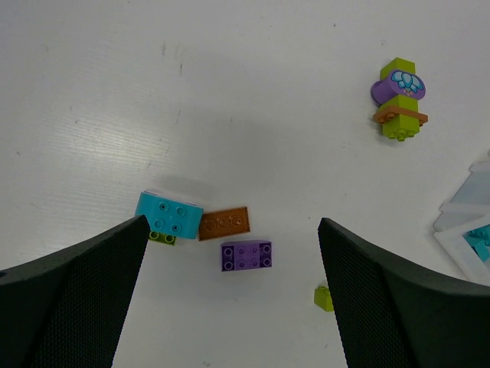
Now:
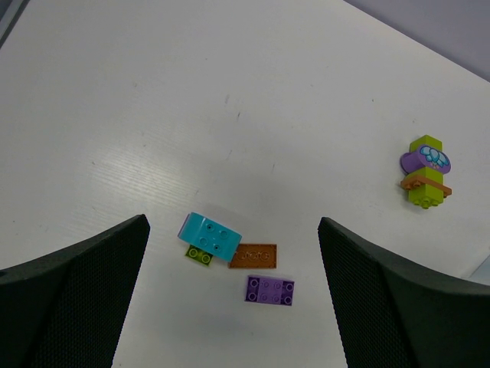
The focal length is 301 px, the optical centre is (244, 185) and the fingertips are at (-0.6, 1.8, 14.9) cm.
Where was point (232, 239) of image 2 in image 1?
[192, 214]
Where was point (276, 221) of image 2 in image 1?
[243, 180]
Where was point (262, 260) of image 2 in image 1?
[234, 226]
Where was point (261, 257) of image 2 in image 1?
[232, 223]
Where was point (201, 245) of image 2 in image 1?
[157, 228]
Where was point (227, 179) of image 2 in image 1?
[181, 144]
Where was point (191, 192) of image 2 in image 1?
[142, 167]
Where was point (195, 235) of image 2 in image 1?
[149, 218]
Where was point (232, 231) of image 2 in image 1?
[190, 206]
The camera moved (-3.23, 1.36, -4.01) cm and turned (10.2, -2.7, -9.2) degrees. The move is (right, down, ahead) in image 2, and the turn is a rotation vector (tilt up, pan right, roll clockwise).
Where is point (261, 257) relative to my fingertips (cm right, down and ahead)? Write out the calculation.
Match in image 1: (232, 223)
Lens distortion: small
Without the rotation = (232, 223) rotated by (-10.2, 2.7, 9.2) degrees = (235, 278)
Shift in x = 235 - 261 = -26 px
Pixels from centre = 235 - 244 = -9 px
Depth = (focal length · move right - pixels from centre · move ahead) / shift = (301 · (-3.23) - (-9) · (-4.01)) / (-26) = (-972.23 - 36.09) / (-26) = -1008.32 / (-26) = 38.8 cm
Right of the camera = (x - centre x) · depth / focal length = (261 - 244) · 38.8 / 301 = 2.2 cm
Down from the camera = (y - centre y) · depth / focal length = (257 - 185) · 38.8 / 301 = 9.3 cm
From the fingertips = (right, down, depth) - fingertips = (2.2, 9.3, 38.8) - (-0.6, 1.8, 14.9) = (2.8, 7.5, 23.9) cm
Would closing now pinch that exact spot? no
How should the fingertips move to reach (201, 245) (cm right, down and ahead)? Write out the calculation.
Match in image 1: (157, 228)
Lens distortion: small
Without the rotation = (157, 228) rotated by (-10.2, 2.7, 9.2) degrees = (159, 270)
Shift in x = 159 - 201 = -42 px
Pixels from centre = 159 - 244 = -85 px
Depth = (focal length · move right - pixels from centre · move ahead) / shift = (301 · (-3.23) - (-85) · (-4.01)) / (-42) = (-972.23 - 340.85) / (-42) = -1313.08 / (-42) = 31.3 cm
Right of the camera = (x - centre x) · depth / focal length = (201 - 244) · 31.3 / 301 = -4.5 cm
Down from the camera = (y - centre y) · depth / focal length = (245 - 185) · 31.3 / 301 = 6.2 cm
From the fingertips = (right, down, depth) - fingertips = (-4.5, 6.2, 31.3) - (-0.6, 1.8, 14.9) = (-3.9, 4.4, 16.4) cm
Would closing now pinch that exact spot? no
